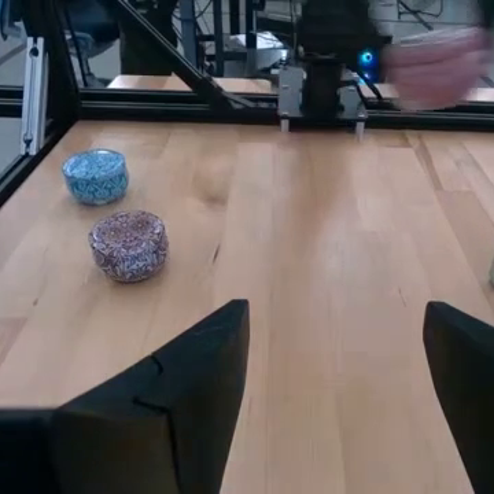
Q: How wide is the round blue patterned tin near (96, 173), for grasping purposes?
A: 59 mm
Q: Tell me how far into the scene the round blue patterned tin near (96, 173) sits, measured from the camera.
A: 449 mm
